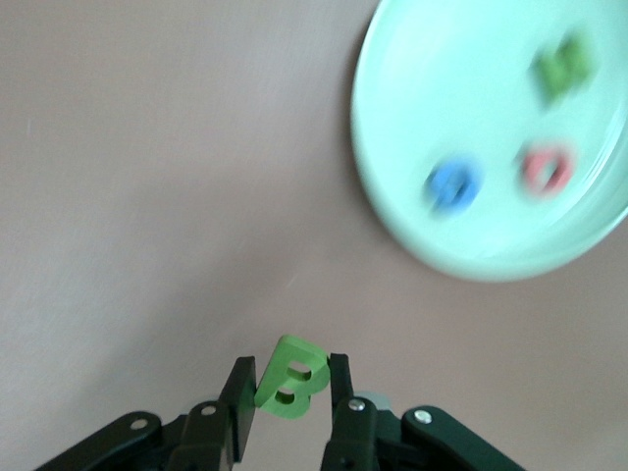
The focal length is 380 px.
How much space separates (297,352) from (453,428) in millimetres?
64

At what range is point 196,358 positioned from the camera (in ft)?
0.83

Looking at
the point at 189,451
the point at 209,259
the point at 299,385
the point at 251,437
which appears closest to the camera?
the point at 189,451

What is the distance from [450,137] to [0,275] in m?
0.28

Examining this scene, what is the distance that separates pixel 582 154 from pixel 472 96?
0.09 meters

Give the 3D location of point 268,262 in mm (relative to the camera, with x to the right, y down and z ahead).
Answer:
(-31, 16, 243)

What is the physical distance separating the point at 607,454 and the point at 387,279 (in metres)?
0.26

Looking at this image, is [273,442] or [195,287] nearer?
[195,287]

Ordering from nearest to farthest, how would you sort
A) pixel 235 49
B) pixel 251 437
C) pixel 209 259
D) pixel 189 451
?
pixel 189 451
pixel 235 49
pixel 209 259
pixel 251 437

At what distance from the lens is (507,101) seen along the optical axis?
0.23m

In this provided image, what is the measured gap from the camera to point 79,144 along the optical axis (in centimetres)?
21.3

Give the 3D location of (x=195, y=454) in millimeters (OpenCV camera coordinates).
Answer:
(-28, 51, 89)

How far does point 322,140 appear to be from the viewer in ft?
0.75

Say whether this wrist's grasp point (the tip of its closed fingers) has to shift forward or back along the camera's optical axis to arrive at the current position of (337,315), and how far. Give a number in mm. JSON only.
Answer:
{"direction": "forward", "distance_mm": 94}

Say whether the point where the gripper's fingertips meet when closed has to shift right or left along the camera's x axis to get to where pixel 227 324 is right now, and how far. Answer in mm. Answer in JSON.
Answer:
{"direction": "left", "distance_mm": 48}

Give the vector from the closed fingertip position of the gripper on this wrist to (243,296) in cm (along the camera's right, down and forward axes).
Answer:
(-3.6, -2.1, 8.3)

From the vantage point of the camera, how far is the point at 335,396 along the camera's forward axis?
126 mm

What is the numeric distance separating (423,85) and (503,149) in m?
0.07

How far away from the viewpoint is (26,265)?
226 millimetres

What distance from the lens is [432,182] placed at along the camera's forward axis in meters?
0.23

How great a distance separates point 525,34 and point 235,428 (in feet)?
0.84

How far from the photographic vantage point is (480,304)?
269mm

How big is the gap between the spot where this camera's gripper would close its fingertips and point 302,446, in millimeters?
152

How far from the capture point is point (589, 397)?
11.87 inches

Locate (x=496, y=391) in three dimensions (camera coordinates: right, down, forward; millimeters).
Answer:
(138, 118, 289)

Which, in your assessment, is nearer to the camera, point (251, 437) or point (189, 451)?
point (189, 451)
